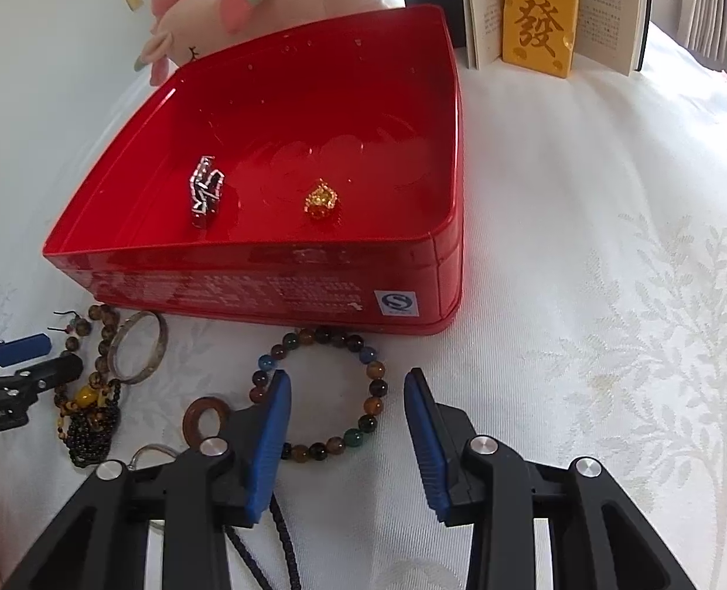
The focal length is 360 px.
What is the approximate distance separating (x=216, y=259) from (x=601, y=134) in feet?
0.821

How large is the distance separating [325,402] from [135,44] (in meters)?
1.573

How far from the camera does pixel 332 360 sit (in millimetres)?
159

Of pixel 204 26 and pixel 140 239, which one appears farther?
pixel 204 26

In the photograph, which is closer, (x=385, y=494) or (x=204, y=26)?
(x=385, y=494)

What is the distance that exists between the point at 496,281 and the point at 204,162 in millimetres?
209

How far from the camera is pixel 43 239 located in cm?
31.1

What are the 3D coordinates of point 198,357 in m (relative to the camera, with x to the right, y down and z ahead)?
(-0.087, 0.034, 0.175)

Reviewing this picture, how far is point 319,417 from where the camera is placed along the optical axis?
147 mm

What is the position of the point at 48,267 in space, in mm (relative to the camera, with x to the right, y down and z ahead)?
(-331, -27, 271)

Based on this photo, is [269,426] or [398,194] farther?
[398,194]

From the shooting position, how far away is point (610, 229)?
15.6 centimetres

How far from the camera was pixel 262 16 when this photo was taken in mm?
275

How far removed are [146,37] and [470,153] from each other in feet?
5.099

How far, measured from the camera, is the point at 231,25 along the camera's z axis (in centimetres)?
26.6

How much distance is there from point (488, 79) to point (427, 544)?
309mm

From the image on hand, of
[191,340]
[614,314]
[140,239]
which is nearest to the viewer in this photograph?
[614,314]

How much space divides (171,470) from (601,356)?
15.9 cm

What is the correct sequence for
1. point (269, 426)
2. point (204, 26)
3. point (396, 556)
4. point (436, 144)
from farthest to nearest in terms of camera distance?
1. point (204, 26)
2. point (436, 144)
3. point (396, 556)
4. point (269, 426)

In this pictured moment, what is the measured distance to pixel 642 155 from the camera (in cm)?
17.4

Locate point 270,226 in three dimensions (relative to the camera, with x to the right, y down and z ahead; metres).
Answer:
(-0.056, -0.041, 0.209)

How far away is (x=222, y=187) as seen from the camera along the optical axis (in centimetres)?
23.3

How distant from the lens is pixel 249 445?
0.250 feet
